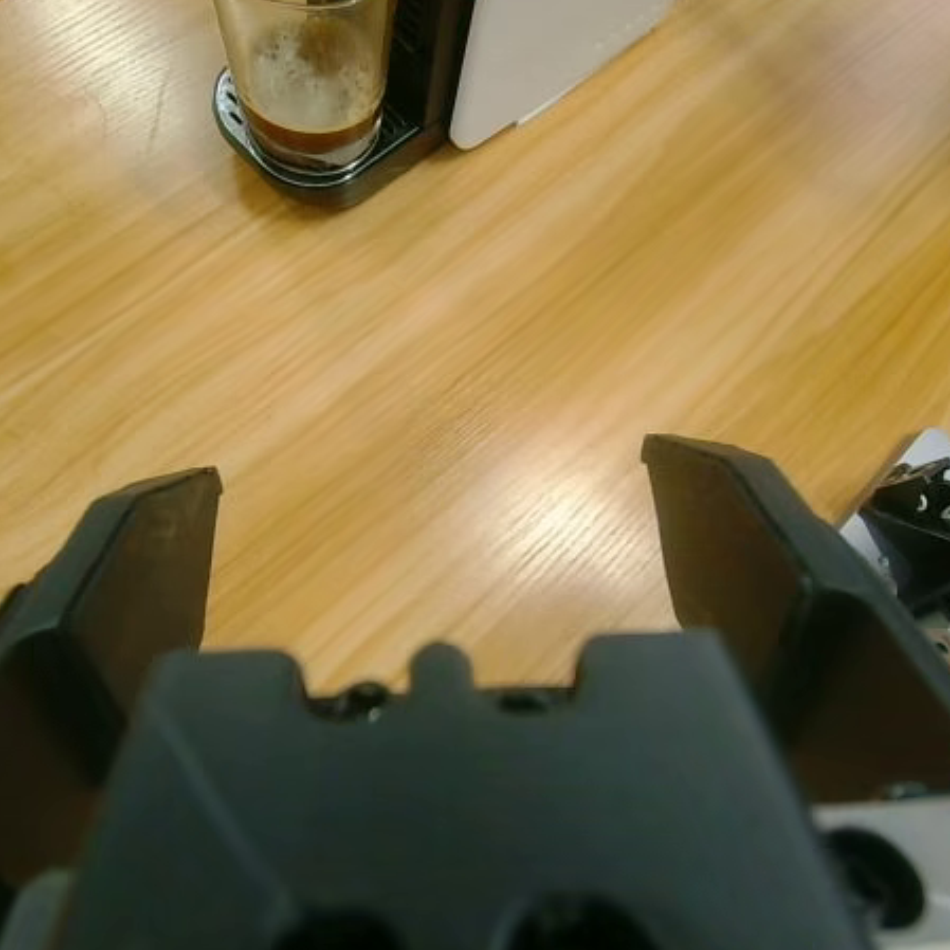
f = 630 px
To centre the coffee in the frame, would a right or left pan of the camera help?
(A) left
(B) right
A
Which image direction, right or left, takes a centred tool away from the coffee?
(A) right
(B) left
A
